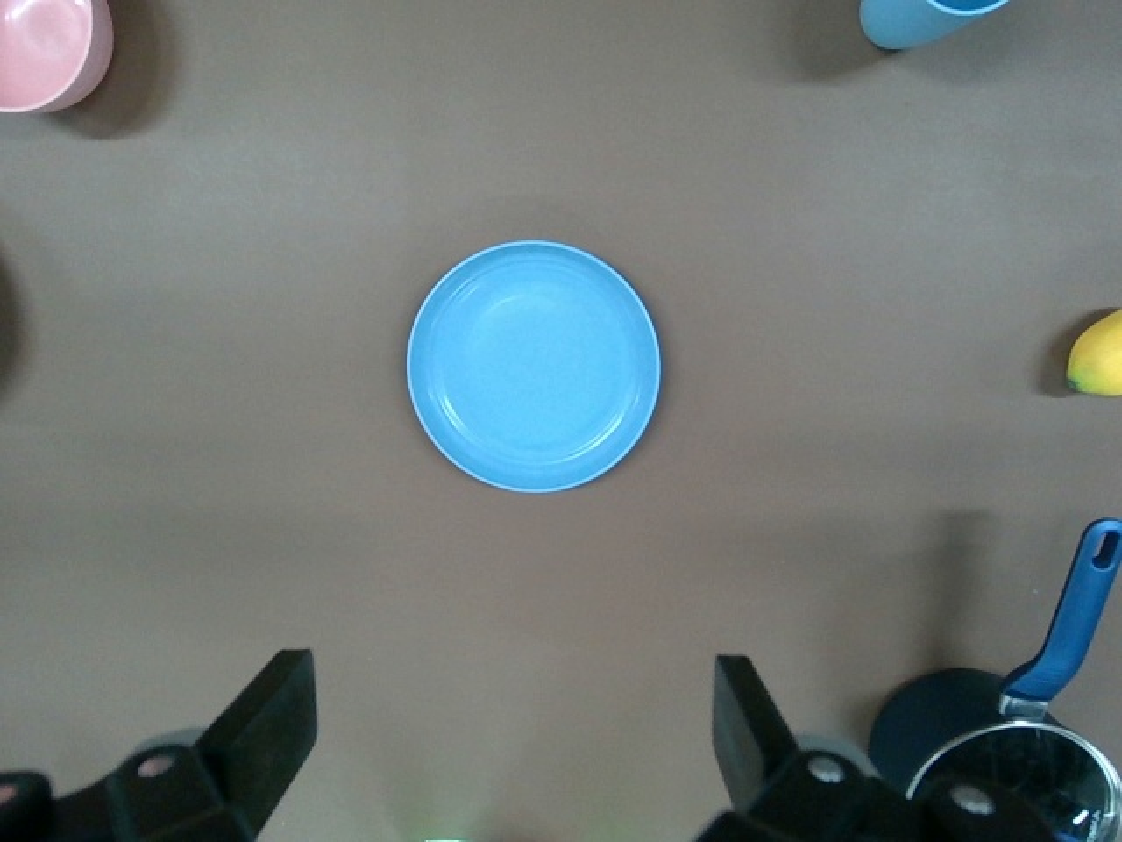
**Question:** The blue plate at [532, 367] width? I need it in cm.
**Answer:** approximately 20.0 centimeters

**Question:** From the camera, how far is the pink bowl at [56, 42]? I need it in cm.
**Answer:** approximately 50.1 centimeters

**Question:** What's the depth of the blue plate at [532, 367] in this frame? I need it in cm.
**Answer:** approximately 55.0 centimeters

